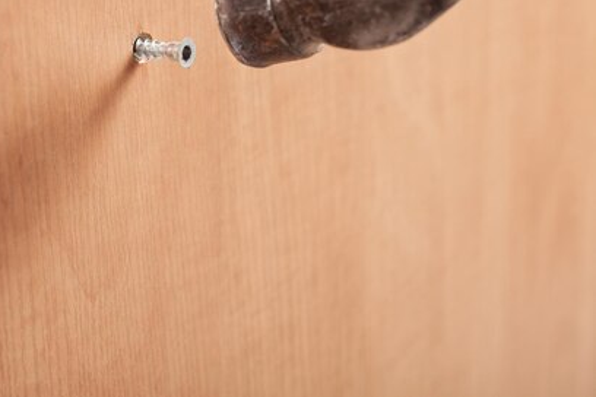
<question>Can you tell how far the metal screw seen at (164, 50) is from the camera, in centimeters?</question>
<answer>53.5</answer>
